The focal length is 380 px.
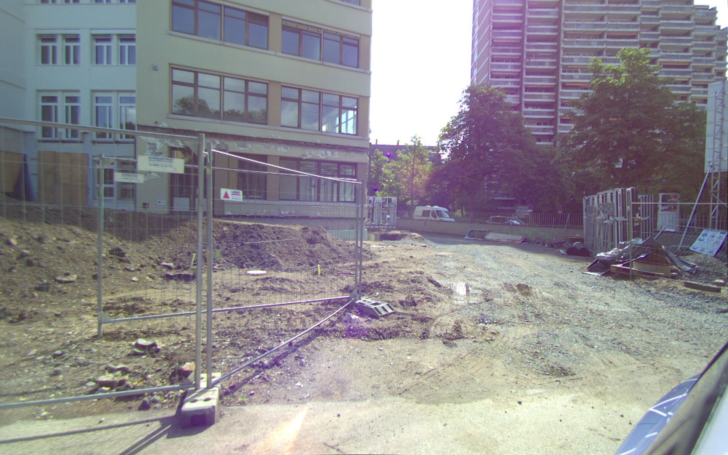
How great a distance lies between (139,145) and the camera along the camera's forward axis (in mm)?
19252

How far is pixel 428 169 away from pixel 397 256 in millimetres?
21568

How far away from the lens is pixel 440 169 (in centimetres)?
3326

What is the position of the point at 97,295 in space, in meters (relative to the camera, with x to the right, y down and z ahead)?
(-4.17, 1.11, 5.99)

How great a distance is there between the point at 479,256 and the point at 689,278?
6.44m

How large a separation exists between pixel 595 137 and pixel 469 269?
1559cm

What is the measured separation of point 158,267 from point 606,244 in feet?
44.7

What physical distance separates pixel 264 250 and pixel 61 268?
15.5ft

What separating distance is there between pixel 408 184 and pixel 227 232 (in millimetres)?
32074

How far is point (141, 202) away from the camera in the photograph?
19.4 metres

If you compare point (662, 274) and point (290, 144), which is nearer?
point (662, 274)

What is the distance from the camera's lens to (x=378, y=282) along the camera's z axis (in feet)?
27.5

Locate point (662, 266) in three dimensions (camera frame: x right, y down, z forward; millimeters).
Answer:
(7546, 1041, 9358)

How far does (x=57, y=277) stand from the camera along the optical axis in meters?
6.01

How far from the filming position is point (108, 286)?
21.1 ft

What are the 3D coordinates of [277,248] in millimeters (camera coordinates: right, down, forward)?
(-2361, 701, 10868)

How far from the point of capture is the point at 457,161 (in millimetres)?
31990

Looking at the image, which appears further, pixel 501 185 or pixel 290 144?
pixel 501 185

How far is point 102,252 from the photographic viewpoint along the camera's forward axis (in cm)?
719

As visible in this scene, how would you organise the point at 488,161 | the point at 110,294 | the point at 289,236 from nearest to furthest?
1. the point at 110,294
2. the point at 289,236
3. the point at 488,161

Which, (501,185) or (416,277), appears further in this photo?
(501,185)

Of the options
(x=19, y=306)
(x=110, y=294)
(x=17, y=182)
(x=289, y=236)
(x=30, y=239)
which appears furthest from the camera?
(x=17, y=182)

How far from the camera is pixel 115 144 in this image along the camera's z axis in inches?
984
